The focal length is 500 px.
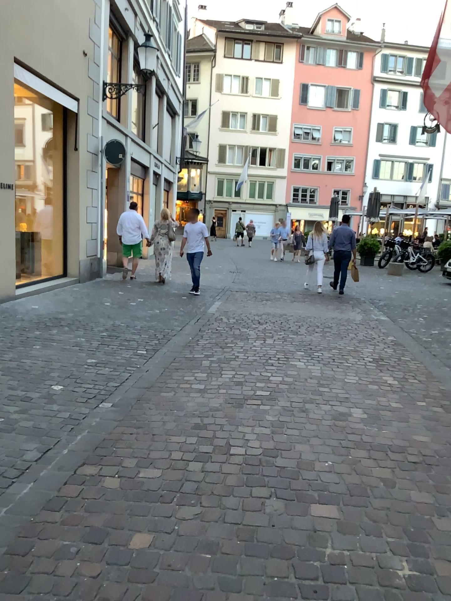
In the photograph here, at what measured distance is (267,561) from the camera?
6.48ft

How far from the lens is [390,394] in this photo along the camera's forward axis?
13.5 ft

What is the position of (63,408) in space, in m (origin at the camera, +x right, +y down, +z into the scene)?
(-1.14, 0.81, 3.54)

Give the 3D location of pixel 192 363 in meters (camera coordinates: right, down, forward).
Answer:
(-0.30, 0.66, 4.73)

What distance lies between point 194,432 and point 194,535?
109 centimetres

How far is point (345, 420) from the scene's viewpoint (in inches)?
137

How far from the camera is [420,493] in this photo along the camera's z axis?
8.33 feet

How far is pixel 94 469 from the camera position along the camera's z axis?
2.69m

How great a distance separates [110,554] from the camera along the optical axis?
2.00 meters

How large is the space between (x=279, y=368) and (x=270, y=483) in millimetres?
2123

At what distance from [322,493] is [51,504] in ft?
4.28

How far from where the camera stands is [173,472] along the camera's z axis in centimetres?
267

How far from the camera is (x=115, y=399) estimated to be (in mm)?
3799

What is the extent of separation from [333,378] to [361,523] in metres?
2.25

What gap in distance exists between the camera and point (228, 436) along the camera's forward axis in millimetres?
3139

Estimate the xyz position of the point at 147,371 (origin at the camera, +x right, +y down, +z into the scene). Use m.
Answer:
(-0.69, 0.69, 4.50)

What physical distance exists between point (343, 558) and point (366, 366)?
3.03 meters
